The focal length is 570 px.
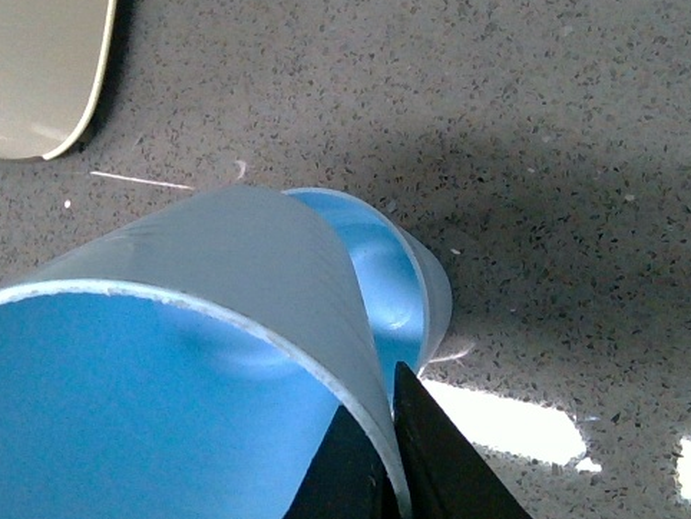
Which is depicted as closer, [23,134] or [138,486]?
[138,486]

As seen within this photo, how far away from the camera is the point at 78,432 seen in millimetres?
116

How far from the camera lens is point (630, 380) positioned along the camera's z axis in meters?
0.208

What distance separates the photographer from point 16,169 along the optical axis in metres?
0.343

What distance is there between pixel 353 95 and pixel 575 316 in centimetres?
13.1

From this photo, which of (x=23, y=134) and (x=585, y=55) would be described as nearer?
(x=585, y=55)

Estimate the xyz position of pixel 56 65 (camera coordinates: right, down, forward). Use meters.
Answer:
(-0.146, -0.098, 0.279)

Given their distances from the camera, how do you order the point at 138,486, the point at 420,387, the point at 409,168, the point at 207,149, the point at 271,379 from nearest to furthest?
the point at 420,387 → the point at 138,486 → the point at 271,379 → the point at 409,168 → the point at 207,149

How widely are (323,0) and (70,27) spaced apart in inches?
5.09

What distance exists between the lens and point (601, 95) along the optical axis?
0.704 ft

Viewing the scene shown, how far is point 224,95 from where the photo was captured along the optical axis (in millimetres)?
282

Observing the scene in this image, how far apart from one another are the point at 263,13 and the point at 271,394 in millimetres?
195

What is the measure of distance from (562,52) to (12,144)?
0.270 metres

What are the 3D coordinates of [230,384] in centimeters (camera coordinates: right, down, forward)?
(-3.3, 3.6, 16.1)

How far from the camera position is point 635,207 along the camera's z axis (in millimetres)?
209

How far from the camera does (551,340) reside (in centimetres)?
21.9

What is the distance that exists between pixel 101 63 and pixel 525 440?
27.3 centimetres

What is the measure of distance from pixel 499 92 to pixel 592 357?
10.8 centimetres

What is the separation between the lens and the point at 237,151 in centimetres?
27.8

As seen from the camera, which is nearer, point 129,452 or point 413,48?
point 129,452

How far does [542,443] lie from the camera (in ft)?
0.721

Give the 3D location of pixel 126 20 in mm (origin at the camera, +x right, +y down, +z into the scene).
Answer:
(-122, -134, 310)

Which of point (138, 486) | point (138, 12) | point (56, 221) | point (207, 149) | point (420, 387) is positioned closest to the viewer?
point (420, 387)
